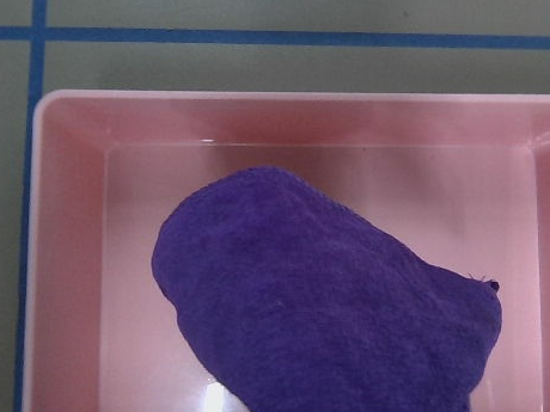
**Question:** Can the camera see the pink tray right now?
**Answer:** Yes.

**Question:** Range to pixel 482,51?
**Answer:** 0.402 m.

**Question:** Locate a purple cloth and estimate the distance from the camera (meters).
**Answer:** 323,326, 0.216 m

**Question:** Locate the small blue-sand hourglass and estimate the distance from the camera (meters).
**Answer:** I can't spot any small blue-sand hourglass.

